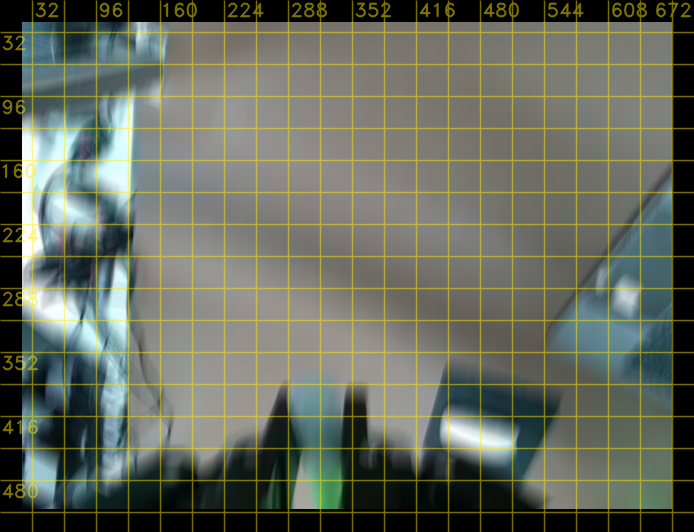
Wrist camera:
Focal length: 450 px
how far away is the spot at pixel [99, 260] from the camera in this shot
Approximately 72.7 centimetres
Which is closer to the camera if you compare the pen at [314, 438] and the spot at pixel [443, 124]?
The pen at [314, 438]
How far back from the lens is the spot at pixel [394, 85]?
Approximately 47.8 centimetres
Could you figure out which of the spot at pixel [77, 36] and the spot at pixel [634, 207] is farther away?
The spot at pixel [77, 36]
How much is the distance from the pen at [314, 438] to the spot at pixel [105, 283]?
Approximately 76.8 centimetres
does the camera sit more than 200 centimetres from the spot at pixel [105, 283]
No
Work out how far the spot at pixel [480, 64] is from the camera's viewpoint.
Approximately 44.2 centimetres
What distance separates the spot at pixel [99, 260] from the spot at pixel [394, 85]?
Approximately 54.7 centimetres
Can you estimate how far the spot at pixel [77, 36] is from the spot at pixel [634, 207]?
Approximately 67.6 centimetres
